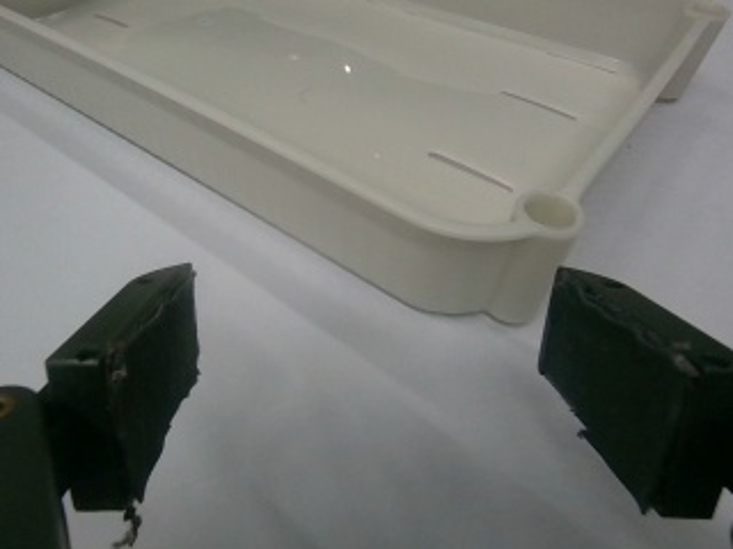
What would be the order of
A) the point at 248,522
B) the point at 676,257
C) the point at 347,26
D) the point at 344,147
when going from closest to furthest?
the point at 248,522
the point at 676,257
the point at 344,147
the point at 347,26

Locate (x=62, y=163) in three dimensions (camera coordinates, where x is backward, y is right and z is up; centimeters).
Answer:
(-18.9, -12.3, 4.5)

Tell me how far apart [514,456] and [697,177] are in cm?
15.3

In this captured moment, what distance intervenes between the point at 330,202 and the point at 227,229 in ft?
0.163

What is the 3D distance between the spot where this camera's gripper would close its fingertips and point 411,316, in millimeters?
42

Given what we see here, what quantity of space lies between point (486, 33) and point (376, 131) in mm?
124

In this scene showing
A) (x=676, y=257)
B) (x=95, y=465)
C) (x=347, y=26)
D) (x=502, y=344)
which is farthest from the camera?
(x=347, y=26)

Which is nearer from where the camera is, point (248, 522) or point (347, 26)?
point (248, 522)

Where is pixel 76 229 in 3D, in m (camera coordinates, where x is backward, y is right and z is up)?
(-0.166, -0.102, 0.016)

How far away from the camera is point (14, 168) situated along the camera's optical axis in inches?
7.33

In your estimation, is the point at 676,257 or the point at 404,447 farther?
the point at 676,257

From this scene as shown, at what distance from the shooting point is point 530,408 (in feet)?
0.441

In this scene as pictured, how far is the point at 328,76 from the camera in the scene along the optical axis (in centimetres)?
24.4

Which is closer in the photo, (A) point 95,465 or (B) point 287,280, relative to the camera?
(A) point 95,465

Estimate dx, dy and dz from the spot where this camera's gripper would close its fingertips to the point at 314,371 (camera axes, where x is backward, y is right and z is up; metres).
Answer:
(-0.023, -0.012, -0.020)

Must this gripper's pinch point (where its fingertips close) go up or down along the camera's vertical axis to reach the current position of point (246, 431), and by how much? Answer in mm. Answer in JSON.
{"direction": "down", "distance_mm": 33}

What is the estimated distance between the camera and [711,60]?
11.22 inches

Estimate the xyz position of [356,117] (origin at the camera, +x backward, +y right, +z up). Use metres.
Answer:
(-0.221, -0.005, 0.070)

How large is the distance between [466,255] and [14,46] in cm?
22.5

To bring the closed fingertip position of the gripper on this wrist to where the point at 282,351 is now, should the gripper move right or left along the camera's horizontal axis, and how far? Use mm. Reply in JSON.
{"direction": "left", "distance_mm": 22}

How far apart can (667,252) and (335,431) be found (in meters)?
0.131

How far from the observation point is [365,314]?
151 mm

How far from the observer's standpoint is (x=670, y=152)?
0.221 metres

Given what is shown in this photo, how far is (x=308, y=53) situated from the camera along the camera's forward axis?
25.7 cm

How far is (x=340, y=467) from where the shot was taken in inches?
4.70

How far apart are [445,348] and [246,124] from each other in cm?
8.6

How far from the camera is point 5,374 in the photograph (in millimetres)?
127
